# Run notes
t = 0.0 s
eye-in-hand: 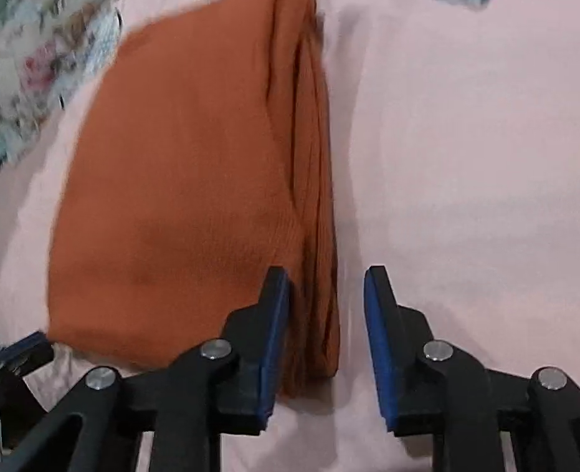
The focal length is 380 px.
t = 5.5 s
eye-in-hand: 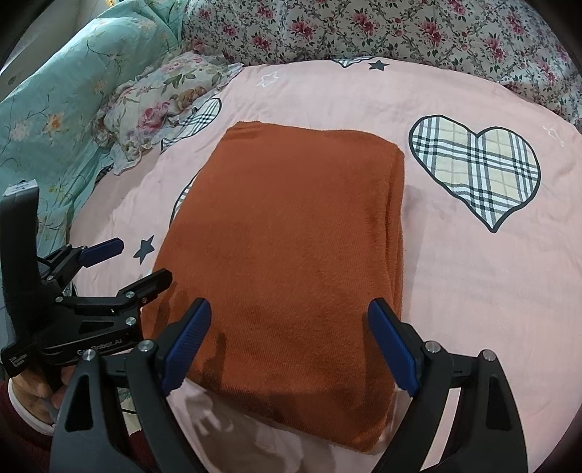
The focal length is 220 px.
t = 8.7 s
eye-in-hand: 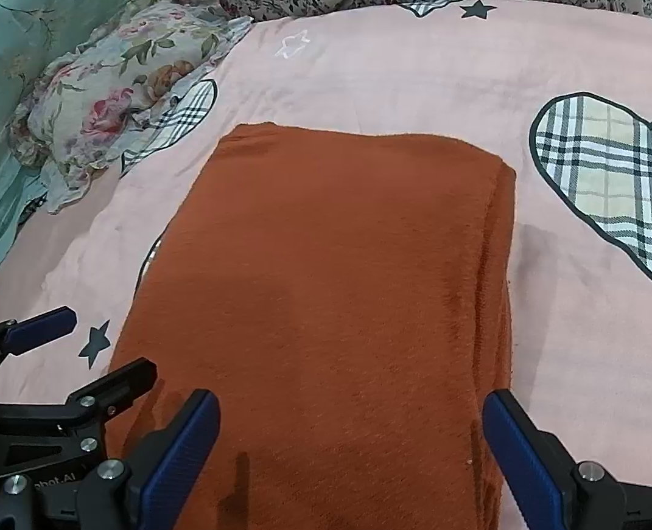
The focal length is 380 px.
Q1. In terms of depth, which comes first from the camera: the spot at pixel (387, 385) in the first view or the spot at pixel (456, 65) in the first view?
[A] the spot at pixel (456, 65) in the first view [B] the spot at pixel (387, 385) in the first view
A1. [B] the spot at pixel (387, 385) in the first view

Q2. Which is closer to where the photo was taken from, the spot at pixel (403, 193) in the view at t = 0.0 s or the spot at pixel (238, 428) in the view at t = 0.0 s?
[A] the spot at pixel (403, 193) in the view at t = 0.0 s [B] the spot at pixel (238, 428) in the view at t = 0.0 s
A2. [B] the spot at pixel (238, 428) in the view at t = 0.0 s

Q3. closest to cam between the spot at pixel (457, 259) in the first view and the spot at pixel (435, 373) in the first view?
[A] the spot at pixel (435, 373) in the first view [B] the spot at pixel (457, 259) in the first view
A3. [A] the spot at pixel (435, 373) in the first view

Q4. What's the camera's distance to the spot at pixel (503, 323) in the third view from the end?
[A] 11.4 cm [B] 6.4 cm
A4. [A] 11.4 cm

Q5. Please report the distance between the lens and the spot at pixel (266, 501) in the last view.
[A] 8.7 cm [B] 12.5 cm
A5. [B] 12.5 cm

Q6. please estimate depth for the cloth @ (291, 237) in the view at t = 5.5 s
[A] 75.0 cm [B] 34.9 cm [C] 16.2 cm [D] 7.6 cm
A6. [C] 16.2 cm

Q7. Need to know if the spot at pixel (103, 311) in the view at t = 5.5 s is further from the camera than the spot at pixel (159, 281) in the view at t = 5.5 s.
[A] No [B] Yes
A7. [A] No

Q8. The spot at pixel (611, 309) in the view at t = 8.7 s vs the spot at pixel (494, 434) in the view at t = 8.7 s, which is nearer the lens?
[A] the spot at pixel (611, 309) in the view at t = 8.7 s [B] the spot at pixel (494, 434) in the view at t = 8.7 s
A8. [B] the spot at pixel (494, 434) in the view at t = 8.7 s

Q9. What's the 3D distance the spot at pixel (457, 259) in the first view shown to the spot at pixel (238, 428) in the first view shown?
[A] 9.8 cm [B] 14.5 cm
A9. [A] 9.8 cm

